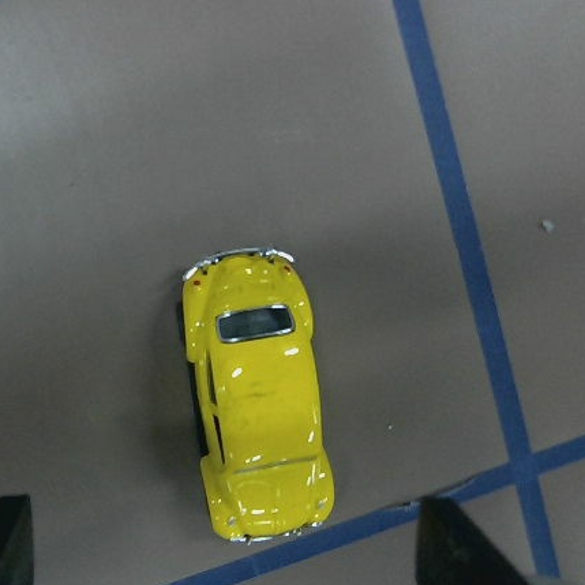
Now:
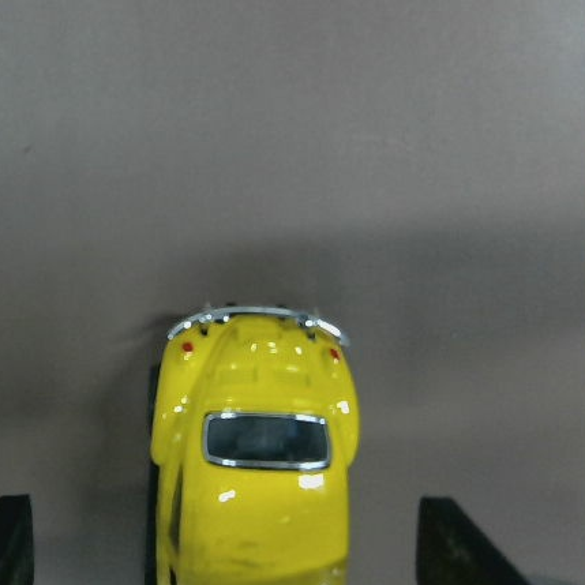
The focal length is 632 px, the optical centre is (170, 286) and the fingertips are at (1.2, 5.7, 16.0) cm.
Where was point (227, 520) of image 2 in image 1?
[240, 372]
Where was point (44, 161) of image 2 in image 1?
[83, 184]
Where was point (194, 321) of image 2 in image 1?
[198, 266]
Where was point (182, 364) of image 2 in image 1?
[195, 294]
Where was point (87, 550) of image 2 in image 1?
[158, 433]
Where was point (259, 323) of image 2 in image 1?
[238, 260]
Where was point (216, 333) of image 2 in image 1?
[212, 271]
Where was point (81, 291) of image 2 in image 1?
[120, 265]
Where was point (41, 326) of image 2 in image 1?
[99, 293]
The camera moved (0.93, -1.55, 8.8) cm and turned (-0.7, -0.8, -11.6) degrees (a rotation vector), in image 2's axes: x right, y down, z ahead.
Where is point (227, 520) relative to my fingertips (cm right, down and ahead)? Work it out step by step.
Same point in image 1: (240, 372)
Lens distortion: small
Without the rotation = (240, 372) rotated by (0.7, 0.8, 11.6) degrees = (231, 378)
Parallax in y = 378 − 520 = -142 px
Pixels from centre = 378 − 286 = 92 px
Depth = (focal length × move down − pixels from centre × move ahead) / parallax = (632 × (-1.55) − 92 × 8.8) / (-142) = (-979.6 − 809.6) / (-142) = -1789.2 / (-142) = 12.6 cm
Right of the camera = (x − centre x) × depth / focal length = (227 − 170) × 12.6 / 632 = 1.1 cm
Down from the camera = (y − centre y) × depth / focal length = (520 − 286) × 12.6 / 632 = 4.7 cm
From the fingertips = (right, down, depth) − fingertips = (1.1, 4.7, 12.6) − (1.2, 5.7, 16.0) = (-0.1, -1.0, -3.4) cm
Between the fingers? maybe
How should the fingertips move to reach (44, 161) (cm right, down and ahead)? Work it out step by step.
Same point in image 1: (83, 184)
Lens distortion: small
Without the rotation = (83, 184) rotated by (0.7, 0.8, 11.6) degrees = (115, 162)
Parallax in x = 115 − 44 = 71 px
Pixels from centre = 115 − 170 = -55 px
Depth = (focal length × move right − pixels from centre × move ahead) / parallax = (632 × 0.93 − (-55) × 8.8) / 71 = (587.76 − (-484)) / 71 = 1071.76 / 71 = 15.1 cm
Right of the camera = (x − centre x) × depth / focal length = (44 − 170) × 15.1 / 632 = -3.0 cm
Down from the camera = (y − centre y) × depth / focal length = (161 − 286) × 15.1 / 632 = -3.0 cm
From the fingertips = (right, down, depth) − fingertips = (-3.0, -3.0, 15.1) − (1.2, 5.7, 16.0) = (-4.2, -8.7, -0.9) cm
Between the fingers? no
